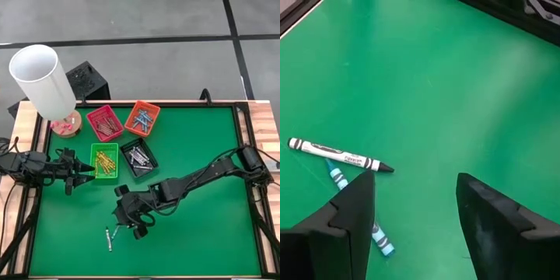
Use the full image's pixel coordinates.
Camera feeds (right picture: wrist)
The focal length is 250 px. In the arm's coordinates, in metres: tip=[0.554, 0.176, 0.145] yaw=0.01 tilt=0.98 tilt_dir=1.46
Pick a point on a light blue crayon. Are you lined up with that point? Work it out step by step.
Light blue crayon: pixel (381, 239)
Where the gripper would land if it went straight down: (383, 240)
Gap right in the picture ≈ -0.001 m
Gap up in the picture ≈ 0.000 m
Picture right, in the arm's axes = (cos(yaw), sin(yaw)) = (cos(0.01), sin(0.01)) = (1.000, 0.010)
Picture up, in the arm's axes = (-sin(yaw), cos(yaw)) = (-0.010, 1.000)
Move = gap right · picture right + gap up · picture up = -0.001 · (1.000, 0.010) + 0.000 · (-0.010, 1.000) = (-0.001, 0.000) m
New position = tip + move = (0.554, 0.176) + (-0.001, 0.000) = (0.553, 0.176) m
Distance to move = √((-0.001)² + 0.000²) = 0.001 m
Lined up (within 0.02 m)? 0.001 < 0.02, so yes
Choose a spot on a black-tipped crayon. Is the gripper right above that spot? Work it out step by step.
Black-tipped crayon: pixel (339, 156)
Where the gripper would land if it went straight down: (383, 240)
Gap right in the picture ≈ -0.041 m
Gap up in the picture ≈ 0.064 m
Picture right, in the arm's axes = (cos(yaw), sin(yaw)) = (cos(0.01), sin(0.01)) = (1.000, 0.010)
Picture up, in the arm's axes = (-sin(yaw), cos(yaw)) = (-0.010, 1.000)
Move = gap right · picture right + gap up · picture up = -0.041 · (1.000, 0.010) + 0.064 · (-0.010, 1.000) = (-0.042, 0.064) m
New position = tip + move = (0.554, 0.176) + (-0.042, 0.064) = (0.512, 0.240) m
Distance to move = √((-0.042)² + 0.064²) = 0.077 m
Lined up (within 0.02 m)? 0.077 ≥ 0.02, so no
